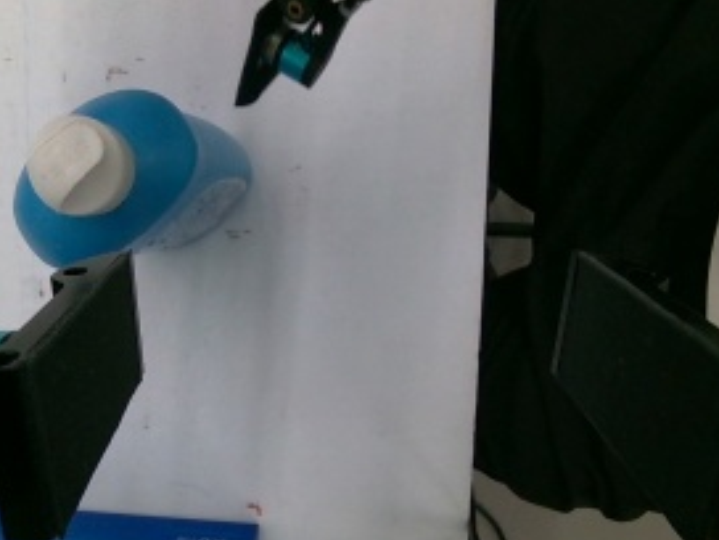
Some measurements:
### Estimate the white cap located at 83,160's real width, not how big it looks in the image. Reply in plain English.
About 0.033 meters across.

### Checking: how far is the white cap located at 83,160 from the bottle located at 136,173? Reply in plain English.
0.021 meters

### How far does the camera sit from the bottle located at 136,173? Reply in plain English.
The bottle located at 136,173 sits about 0.201 meters away.

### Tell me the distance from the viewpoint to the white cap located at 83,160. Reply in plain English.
It's about 0.184 meters away.

